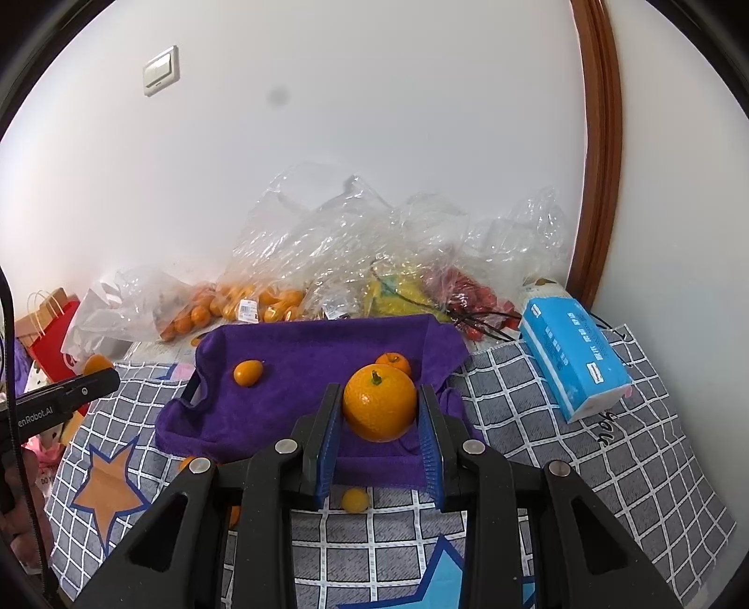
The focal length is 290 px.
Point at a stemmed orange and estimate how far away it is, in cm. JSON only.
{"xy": [379, 404], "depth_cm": 10.0}
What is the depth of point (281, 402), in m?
0.327
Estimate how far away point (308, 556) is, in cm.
18.5
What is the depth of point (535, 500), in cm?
5.9
